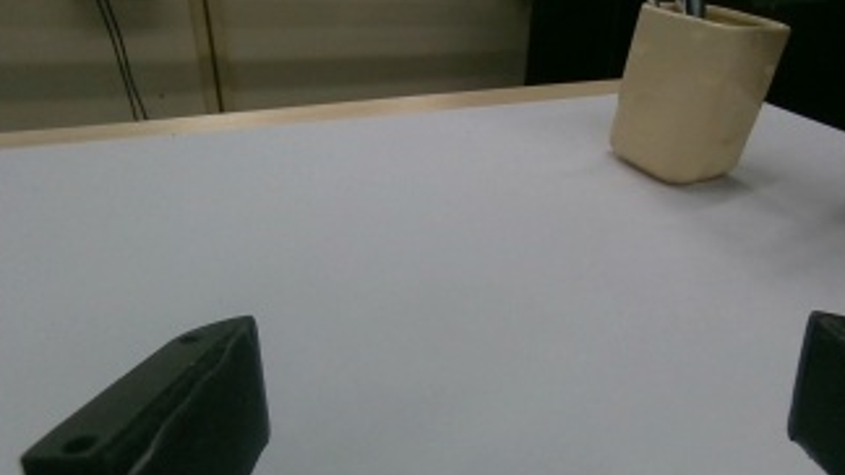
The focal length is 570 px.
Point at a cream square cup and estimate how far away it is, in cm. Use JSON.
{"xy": [705, 61], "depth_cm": 36.0}
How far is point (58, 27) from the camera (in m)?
1.138
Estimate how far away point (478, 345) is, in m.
0.247
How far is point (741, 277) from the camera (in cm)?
31.9
